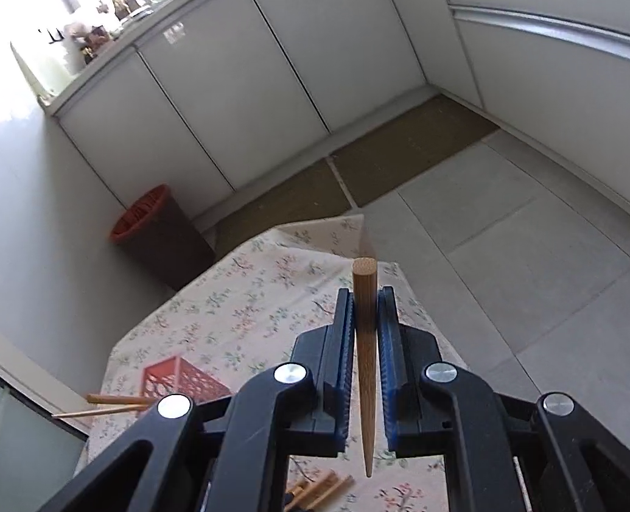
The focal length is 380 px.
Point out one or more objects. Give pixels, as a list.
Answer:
- chopstick (364,343)

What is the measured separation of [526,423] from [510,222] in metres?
0.791

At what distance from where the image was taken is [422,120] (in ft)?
3.928

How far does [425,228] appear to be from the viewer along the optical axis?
0.875 meters

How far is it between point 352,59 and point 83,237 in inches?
41.43

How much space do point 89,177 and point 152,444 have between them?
1.378 meters

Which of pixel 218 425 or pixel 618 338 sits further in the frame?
pixel 618 338

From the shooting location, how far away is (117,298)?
41.51 inches

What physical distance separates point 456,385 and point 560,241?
73.6 cm

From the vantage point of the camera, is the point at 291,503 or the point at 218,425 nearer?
the point at 218,425

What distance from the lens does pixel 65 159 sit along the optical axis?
1.044 meters

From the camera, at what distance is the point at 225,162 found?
1282 millimetres

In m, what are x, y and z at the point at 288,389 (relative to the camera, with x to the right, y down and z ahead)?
(-0.006, 0.027, 0.073)

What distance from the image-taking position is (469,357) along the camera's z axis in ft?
2.021

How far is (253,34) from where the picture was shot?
40.20 inches

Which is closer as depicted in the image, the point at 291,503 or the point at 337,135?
the point at 291,503

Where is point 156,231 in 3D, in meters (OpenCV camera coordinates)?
(-0.491, -0.062, 1.081)

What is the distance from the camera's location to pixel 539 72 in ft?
1.841
